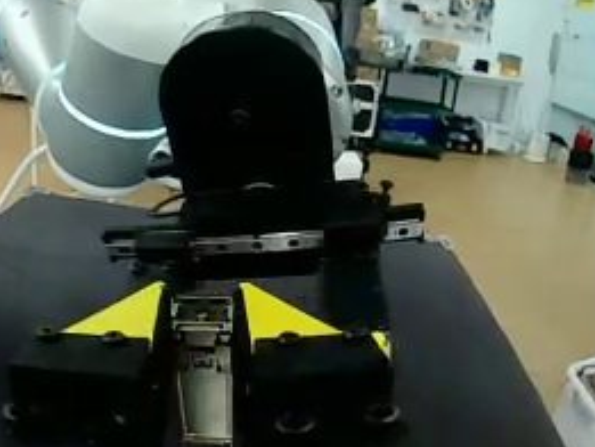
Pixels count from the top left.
1. Distance from the spot at (10, 3) to the spot at (552, 343)?
A. 328.5 centimeters
B. 199.9 centimeters
B
2. For this image, is the spot at (498, 44) less than 200 centimeters away from the camera?
A. Yes
B. No
B
3. How far does the spot at (60, 283) lie from the point of view of this shot?
A. 29.4 centimeters
B. 50.6 centimeters
B
4. Estimate how far from the lens the spot at (10, 3) is.
A. 21.6 centimeters
B. 38.5 centimeters
B
5. At what distance from the camera does the spot at (265, 49) appear?
A. 16.8 centimeters
B. 7.8 centimeters
A
6. So is the spot at (552, 343) further from the camera than 290 centimeters, would you say?
A. No
B. Yes
A
7. Need the closer of the spot at (327, 370) and the spot at (413, 133) to the camera.
A. the spot at (413, 133)
B. the spot at (327, 370)
B
